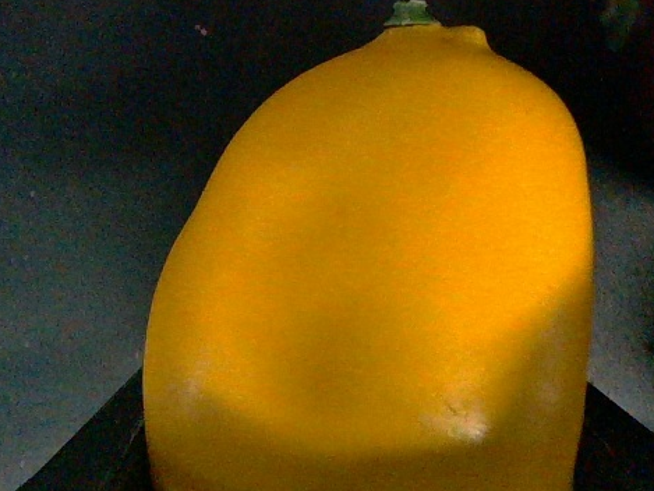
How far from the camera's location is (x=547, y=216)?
0.067 meters

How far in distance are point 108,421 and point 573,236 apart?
0.065 m

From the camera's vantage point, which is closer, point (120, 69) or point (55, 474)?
point (55, 474)

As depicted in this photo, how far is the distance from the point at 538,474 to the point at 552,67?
0.234ft

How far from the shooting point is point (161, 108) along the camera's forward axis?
0.368 feet

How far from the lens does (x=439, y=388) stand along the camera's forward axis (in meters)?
0.062

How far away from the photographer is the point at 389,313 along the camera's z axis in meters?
0.063

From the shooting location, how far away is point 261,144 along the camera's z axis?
0.071 meters

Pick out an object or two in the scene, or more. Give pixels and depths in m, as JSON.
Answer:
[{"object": "mango", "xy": [377, 283], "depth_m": 0.064}]

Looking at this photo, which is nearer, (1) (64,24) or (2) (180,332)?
(2) (180,332)

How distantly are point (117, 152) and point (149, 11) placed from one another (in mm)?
29

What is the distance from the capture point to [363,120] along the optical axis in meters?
0.067

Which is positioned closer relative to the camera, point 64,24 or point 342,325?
point 342,325

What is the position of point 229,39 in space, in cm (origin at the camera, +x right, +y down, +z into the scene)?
(-1.9, -4.1, 10.8)

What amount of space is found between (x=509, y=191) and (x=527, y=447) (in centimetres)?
2.9

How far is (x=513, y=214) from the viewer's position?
65 millimetres

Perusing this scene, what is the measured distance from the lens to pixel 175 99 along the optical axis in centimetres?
11.2

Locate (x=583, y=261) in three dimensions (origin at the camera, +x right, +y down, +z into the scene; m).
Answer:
(0.032, 0.002, 0.070)
